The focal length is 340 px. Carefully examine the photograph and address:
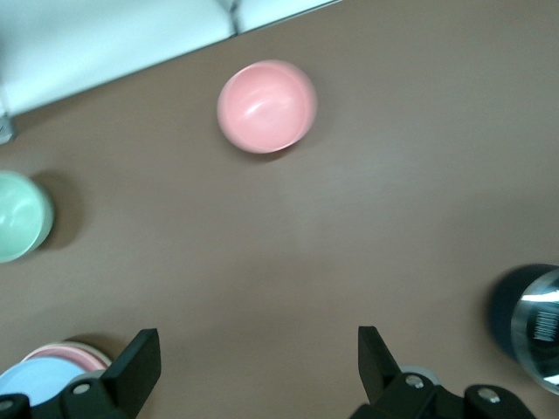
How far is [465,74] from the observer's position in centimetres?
53.7

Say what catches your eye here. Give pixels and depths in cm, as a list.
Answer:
- blue plate (33,384): 50.3 cm

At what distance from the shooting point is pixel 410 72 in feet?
1.783

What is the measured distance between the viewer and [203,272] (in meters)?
0.557

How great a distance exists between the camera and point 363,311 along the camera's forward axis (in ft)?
1.773

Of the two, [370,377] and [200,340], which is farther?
[200,340]

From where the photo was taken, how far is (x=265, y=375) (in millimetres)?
539

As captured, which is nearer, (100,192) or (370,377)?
(370,377)

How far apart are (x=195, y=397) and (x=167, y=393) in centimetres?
4.7

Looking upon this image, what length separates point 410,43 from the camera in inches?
21.43

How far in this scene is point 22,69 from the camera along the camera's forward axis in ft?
1.886

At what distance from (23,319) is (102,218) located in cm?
22.3

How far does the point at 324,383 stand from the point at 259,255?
0.227 m

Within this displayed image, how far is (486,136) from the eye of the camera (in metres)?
0.541

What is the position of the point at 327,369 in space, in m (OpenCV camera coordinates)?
(0.073, 0.252, 0.534)

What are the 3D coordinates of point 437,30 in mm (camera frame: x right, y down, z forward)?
(251, -293, 541)

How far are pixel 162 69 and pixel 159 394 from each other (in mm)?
545
